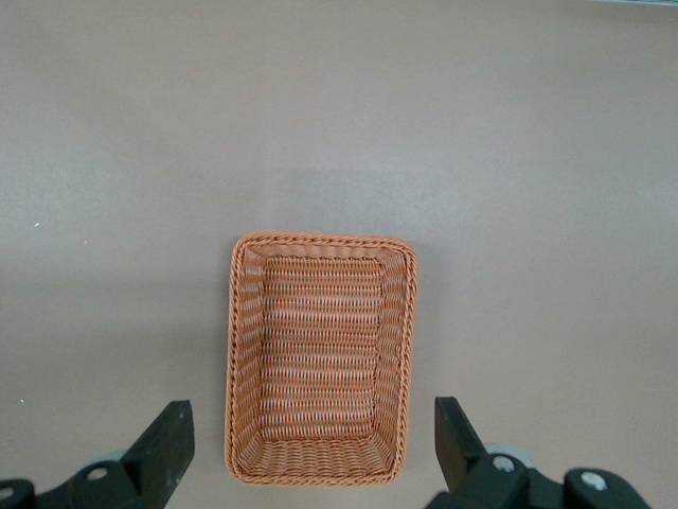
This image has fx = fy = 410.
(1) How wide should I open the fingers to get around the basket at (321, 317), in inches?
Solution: roughly 9.6 inches
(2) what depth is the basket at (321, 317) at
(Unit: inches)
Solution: roughly 23.6 inches
